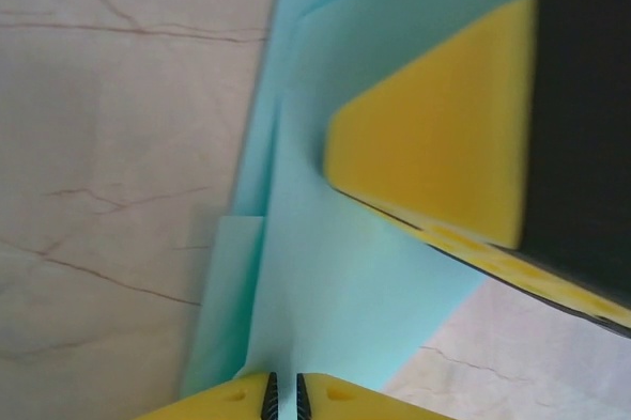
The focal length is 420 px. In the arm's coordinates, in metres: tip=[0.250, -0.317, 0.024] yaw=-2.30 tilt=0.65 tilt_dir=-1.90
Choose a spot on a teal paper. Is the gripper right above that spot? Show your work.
Teal paper: pixel (354, 293)
Where the gripper would land: (275, 385)
Error right in the picture ≈ 0.024 m
Error up in the picture ≈ 0.017 m
Picture right, in the arm's axes = (cos(yaw), sin(yaw)) = (cos(-2.30), sin(-2.30)) = (-0.666, -0.746)
Picture up, in the arm's axes = (-sin(yaw), cos(yaw)) = (0.746, -0.666)
Move = error right · picture right + error up · picture up = 0.024 · (-0.666, -0.746) + 0.017 · (0.746, -0.666) = (-0.003, -0.029) m
New position = tip + move = (0.250, -0.317) + (-0.003, -0.029) = (0.247, -0.346) m
Distance to move = √((-0.003)² + (-0.029)²) = 0.029 m
Lined up (within 0.02 m)? 0.029 ≥ 0.02, so no
